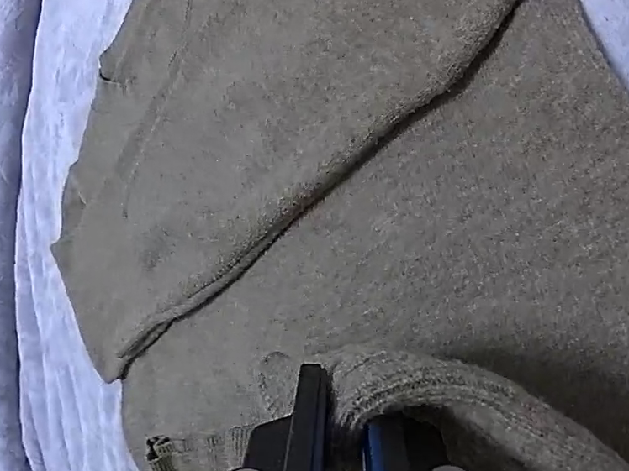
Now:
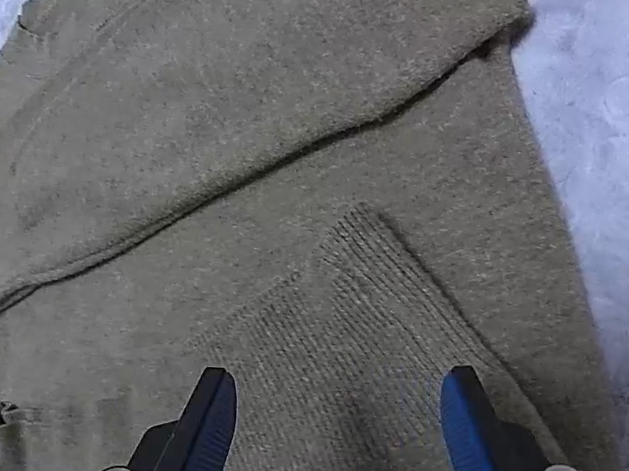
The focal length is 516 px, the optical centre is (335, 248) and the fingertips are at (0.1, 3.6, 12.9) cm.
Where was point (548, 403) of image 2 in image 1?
out of view
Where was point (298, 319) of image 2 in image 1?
[402, 324]
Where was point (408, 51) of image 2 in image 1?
[457, 8]
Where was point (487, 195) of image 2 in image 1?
[578, 151]
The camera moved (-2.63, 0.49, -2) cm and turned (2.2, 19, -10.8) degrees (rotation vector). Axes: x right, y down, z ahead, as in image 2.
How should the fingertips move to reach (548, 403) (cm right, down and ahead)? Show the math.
In image 1: out of view, so can't triangulate
Depth by eye ≈ 14.9 cm
Right of the camera ≈ 6.8 cm
Down from the camera ≈ 4.9 cm
Offset = (right, down, depth) − fingertips = (6.8, 4.9, 14.9) − (0.1, 3.6, 12.9) = (6.7, 1.3, 2.0) cm
Between the fingers? no
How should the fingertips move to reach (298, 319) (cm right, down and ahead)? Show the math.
In image 1: (402, 324)
Lens distortion: small
Corrected for the turn = (402, 324) rotated by (-2.2, -19, 10.8) degrees = (212, 341)
Disparity in x = 212 − 298 = -86 px
Pixels from centre = 212 − 335 = -123 px
Depth = (focal length × move right − pixels from centre × move ahead) ÷ disparity = (516 × (-2.63) − (-123) × (-2)) ÷ (-86) = (-1357.08 − 246) ÷ (-86) = -1603.08 ÷ (-86) = 18.6 cm
Right of the camera = (x − centre x) × depth ÷ focal length = (298 − 335) × 18.6 ÷ 516 = -1.3 cm
Down from the camera = (y − centre y) × depth ÷ focal length = (319 − 248) × 18.6 ÷ 516 = 2.6 cm
Offset = (right, down, depth) − fingertips = (-1.3, 2.6, 18.6) − (0.1, 3.6, 12.9) = (-1.4, -1.0, 5.7) cm
Between the fingers? no
